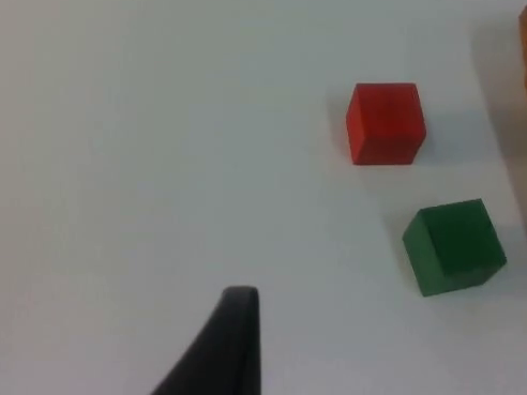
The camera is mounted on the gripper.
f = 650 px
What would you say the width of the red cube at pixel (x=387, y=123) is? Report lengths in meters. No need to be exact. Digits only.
0.06
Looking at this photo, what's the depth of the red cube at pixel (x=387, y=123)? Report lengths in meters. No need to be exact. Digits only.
0.50
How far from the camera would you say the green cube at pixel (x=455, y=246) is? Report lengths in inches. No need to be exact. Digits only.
18
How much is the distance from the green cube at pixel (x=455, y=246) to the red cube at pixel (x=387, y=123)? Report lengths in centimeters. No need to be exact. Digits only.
11
